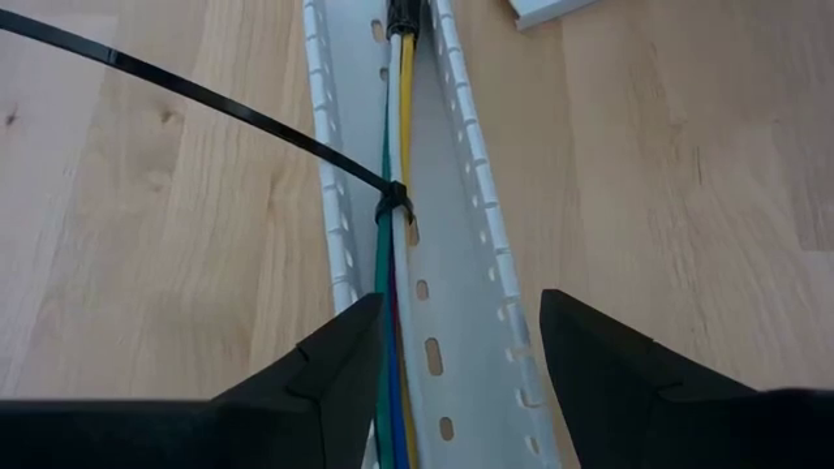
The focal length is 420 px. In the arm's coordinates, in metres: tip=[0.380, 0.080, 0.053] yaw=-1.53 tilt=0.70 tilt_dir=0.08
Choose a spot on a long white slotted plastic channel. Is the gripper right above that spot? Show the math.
Long white slotted plastic channel: pixel (485, 395)
Going straight down, the gripper lands at: (453, 334)
Error right in the image: about 0.010 m
Error up in the image: about -0.020 m
Image right, in the arm's axes = (cos(yaw), sin(yaw)) = (cos(-1.53), sin(-1.53)) = (0.041, -0.999)
Image up, in the arm's axes = (-sin(yaw), cos(yaw)) = (0.999, 0.041)
Move = error right * image right + error up * image up = 0.010 * (0.041, -0.999) + (-0.020) * (0.999, 0.041) = (-0.020, -0.011) m
Target = tip + move = (0.380, 0.080) + (-0.020, -0.011) = (0.360, 0.069) m
Length of the move = sqrt((-0.020)^2 + (-0.011)^2) = 0.023 m
Lined up (within 0.02 m)? 0.023 >= 0.02, so no
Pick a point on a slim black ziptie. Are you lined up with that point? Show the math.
Slim black ziptie: pixel (30, 30)
Going straight down, the gripper lands at: (453, 334)
Error right in the image: about -0.096 m
Error up in the image: about 0.056 m
Image right, in the arm's axes = (cos(yaw), sin(yaw)) = (cos(-1.53), sin(-1.53)) = (0.041, -0.999)
Image up, in the arm's axes = (-sin(yaw), cos(yaw)) = (0.999, 0.041)
Move = error right * image right + error up * image up = -0.096 * (0.041, -0.999) + 0.056 * (0.999, 0.041) = (0.052, 0.098) m
Target = tip + move = (0.380, 0.080) + (0.052, 0.098) = (0.432, 0.178) m
Length of the move = sqrt(0.052^2 + 0.098^2) = 0.111 m
Lined up (within 0.02 m)? 0.111 >= 0.02, so no
